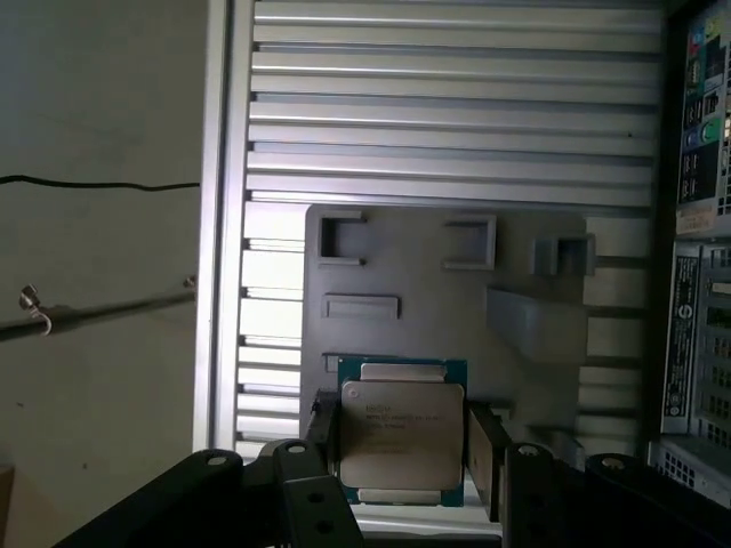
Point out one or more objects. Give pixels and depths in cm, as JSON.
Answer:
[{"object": "chip", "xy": [402, 441], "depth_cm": 15.7}]

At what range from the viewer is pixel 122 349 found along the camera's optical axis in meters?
1.244

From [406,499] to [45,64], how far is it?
156.3 centimetres

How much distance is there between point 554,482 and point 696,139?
0.317 m

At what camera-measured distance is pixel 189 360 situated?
123.4cm

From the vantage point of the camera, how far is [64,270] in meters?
1.246

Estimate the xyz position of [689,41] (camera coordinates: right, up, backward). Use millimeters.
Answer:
(231, 171, -320)

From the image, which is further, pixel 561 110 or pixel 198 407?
pixel 198 407

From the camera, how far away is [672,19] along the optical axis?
0.323 m

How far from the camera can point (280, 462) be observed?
4.20 inches

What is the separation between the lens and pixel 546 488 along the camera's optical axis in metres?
0.094

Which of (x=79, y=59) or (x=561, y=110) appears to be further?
(x=79, y=59)

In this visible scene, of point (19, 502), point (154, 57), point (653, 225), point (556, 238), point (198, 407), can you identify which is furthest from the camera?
point (19, 502)

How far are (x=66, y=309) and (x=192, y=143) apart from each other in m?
0.827

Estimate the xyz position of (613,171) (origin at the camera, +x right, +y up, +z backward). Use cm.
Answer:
(19.2, 8.4, -34.7)

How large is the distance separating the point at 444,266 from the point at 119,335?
1177mm

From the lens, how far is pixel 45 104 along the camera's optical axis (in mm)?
1240

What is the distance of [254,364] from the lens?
37.1cm
